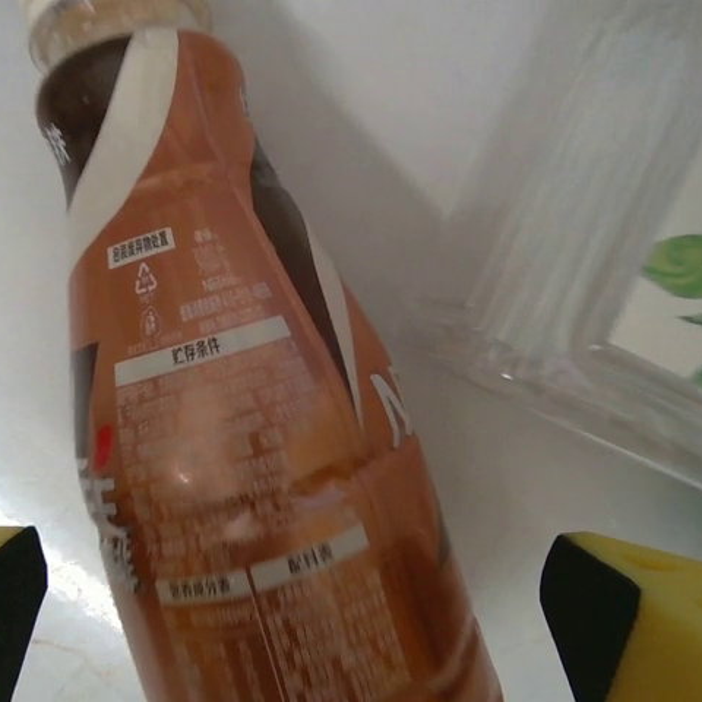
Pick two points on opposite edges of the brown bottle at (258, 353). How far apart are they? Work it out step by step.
True size ≈ 4.8 cm
Edges: (75, 415), (366, 318)
Size in pixels = √((366 - 75)² + (415 - 318)²) = 307 px
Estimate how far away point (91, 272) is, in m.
0.09
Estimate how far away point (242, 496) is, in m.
0.08
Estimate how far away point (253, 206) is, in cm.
8.9
